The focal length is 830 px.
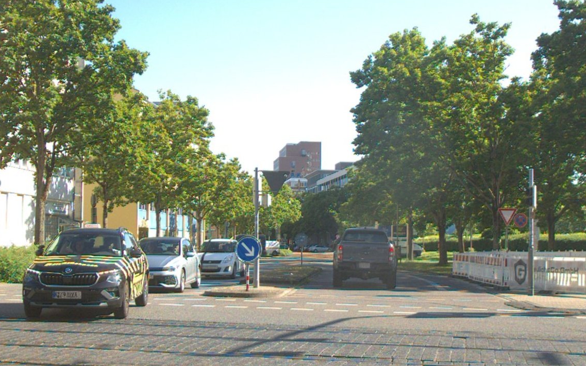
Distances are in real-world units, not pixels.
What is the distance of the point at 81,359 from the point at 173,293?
12.7 m

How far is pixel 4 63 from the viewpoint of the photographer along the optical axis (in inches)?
1212

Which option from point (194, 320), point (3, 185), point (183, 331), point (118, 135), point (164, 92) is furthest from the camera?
point (164, 92)

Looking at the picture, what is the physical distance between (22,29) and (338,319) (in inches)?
842

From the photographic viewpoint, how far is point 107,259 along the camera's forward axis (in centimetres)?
1439

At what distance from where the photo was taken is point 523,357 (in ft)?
32.5

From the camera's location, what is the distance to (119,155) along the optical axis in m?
44.8

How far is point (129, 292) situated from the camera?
575 inches

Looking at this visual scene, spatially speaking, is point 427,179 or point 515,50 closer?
point 515,50

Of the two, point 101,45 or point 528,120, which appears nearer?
point 101,45

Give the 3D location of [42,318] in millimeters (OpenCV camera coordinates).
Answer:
(-4302, 2206, 14083)

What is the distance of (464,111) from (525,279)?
1718cm

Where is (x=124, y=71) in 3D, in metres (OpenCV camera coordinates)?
(-7.15, -4.50, 35.29)

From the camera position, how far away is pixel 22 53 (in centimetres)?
3129

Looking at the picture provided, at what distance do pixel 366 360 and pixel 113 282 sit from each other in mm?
5843

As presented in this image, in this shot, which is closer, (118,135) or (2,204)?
(118,135)

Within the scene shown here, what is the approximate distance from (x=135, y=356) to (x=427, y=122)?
33.0 metres

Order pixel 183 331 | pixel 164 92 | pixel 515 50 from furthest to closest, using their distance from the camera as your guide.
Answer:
pixel 164 92
pixel 515 50
pixel 183 331

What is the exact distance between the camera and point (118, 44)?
35.3 m

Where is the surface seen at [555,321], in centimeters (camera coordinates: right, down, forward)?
(470, 236, 1493)

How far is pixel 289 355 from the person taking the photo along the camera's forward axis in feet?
32.4

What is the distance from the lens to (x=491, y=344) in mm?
11216

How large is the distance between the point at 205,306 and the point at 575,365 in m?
9.39
